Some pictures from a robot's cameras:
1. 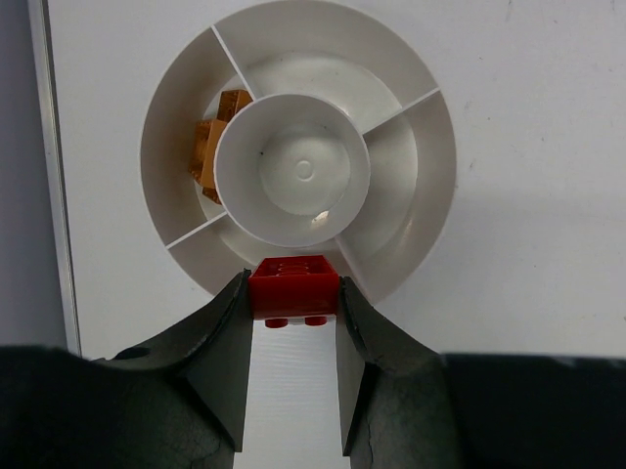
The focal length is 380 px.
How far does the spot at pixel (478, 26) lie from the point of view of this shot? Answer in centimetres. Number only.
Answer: 24.5
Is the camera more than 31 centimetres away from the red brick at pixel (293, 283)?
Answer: no
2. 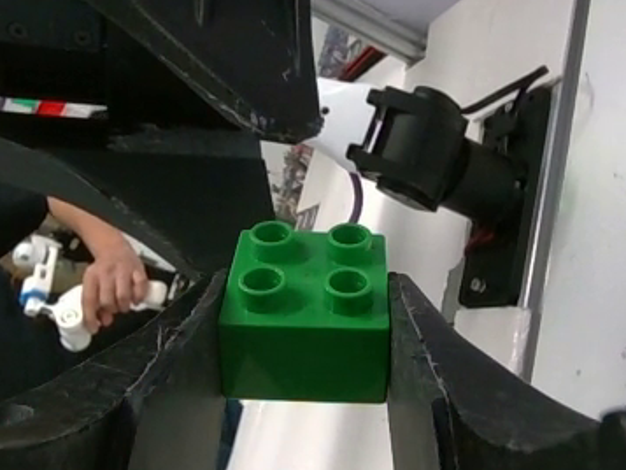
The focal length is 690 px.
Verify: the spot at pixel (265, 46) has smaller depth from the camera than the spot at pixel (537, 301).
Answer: yes
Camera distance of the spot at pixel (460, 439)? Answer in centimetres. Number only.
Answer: 6.1
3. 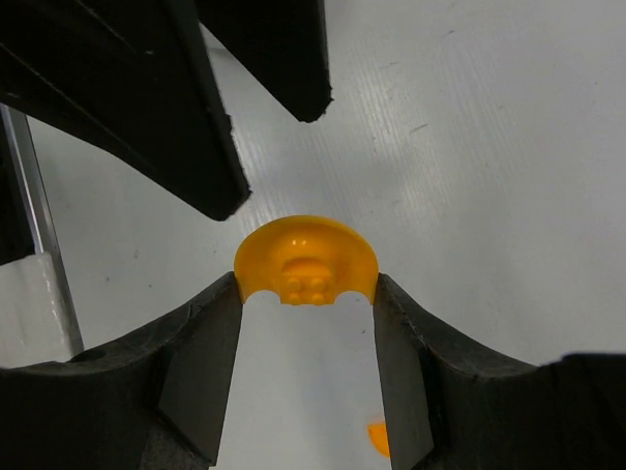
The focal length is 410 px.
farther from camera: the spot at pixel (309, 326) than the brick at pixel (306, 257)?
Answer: yes
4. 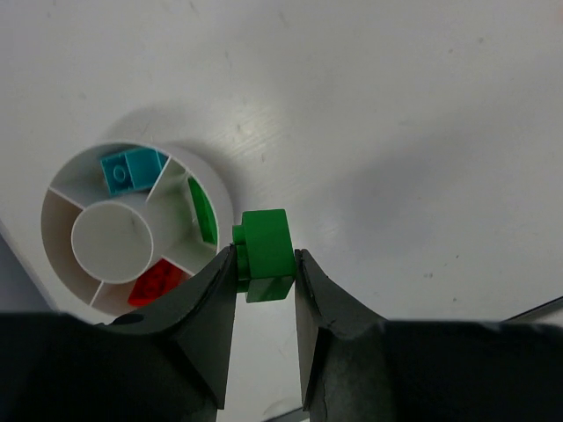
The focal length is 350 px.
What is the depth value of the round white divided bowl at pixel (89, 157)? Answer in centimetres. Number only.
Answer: 27.9
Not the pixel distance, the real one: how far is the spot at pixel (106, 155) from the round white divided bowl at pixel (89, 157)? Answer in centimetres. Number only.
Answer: 1.4
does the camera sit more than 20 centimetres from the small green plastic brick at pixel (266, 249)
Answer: no
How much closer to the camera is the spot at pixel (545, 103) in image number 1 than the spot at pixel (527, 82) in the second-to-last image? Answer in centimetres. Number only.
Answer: 8.6
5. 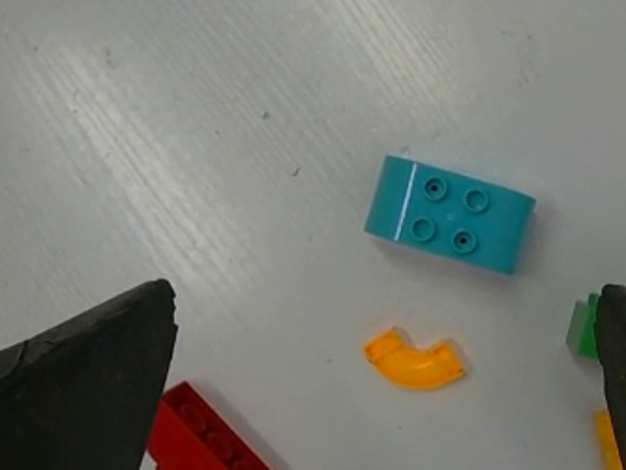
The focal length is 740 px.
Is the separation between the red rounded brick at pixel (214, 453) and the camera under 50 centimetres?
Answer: yes
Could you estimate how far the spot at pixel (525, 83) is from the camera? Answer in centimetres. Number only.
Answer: 30.3
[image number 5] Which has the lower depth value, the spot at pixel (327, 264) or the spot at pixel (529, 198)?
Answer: spot at pixel (529, 198)
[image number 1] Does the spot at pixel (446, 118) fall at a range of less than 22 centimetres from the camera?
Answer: yes
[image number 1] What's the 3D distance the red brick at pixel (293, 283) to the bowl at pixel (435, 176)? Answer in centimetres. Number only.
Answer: 10.2
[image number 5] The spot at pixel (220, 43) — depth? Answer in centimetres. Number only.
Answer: 32.9
